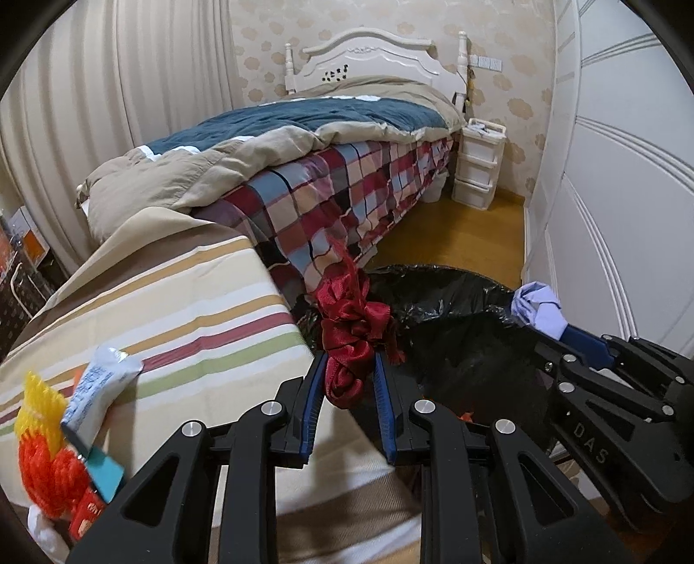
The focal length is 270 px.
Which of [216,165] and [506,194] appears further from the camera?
[506,194]

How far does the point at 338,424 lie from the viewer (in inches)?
4.96

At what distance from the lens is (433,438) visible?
63mm

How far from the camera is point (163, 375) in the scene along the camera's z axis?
0.470ft

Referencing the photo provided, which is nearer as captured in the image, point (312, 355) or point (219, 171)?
point (312, 355)

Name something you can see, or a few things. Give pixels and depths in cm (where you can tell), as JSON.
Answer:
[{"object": "striped table", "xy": [181, 303], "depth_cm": 19.0}, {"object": "crumpled dark red ribbon", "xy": [353, 330], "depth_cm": 11.5}, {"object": "white wrapper", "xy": [99, 386]}]

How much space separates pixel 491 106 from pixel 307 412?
2065mm

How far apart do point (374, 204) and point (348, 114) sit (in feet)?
0.970

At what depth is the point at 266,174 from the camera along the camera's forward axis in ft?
1.415

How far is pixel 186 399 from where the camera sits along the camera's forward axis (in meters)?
0.132

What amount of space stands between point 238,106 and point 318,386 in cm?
257.0

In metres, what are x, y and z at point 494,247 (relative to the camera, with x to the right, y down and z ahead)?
(0.790, -0.236, 1.276)

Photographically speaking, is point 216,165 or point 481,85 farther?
point 481,85

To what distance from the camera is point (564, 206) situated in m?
0.653

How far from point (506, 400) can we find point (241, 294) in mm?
299

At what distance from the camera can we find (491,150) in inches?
50.42

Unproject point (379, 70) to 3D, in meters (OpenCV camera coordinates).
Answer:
(0.228, -1.648, 1.465)

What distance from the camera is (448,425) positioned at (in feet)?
0.221
